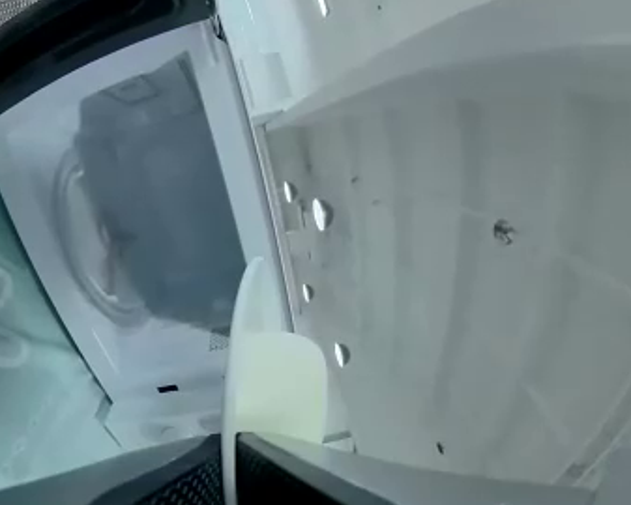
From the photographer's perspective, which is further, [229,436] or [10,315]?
[10,315]

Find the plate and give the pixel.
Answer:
(249, 363)

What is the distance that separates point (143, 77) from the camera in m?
0.19

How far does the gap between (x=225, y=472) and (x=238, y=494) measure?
0.49 inches

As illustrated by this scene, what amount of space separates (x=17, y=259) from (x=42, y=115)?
0.14 meters

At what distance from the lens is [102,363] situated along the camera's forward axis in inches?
9.27

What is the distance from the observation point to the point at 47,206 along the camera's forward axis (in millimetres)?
191

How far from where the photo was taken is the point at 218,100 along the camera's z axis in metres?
0.20

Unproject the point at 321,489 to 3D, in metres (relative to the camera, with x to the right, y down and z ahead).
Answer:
(0.006, 0.061, 0.060)

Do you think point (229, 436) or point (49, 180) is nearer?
point (229, 436)

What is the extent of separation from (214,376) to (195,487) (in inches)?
8.97

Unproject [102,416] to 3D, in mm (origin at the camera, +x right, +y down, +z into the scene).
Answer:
(-241, 191, 229)

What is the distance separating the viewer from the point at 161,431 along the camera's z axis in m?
0.24

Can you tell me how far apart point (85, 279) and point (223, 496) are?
264 mm

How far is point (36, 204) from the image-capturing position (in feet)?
0.59

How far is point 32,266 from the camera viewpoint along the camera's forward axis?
0.632 feet

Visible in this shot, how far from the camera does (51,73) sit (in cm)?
13.5
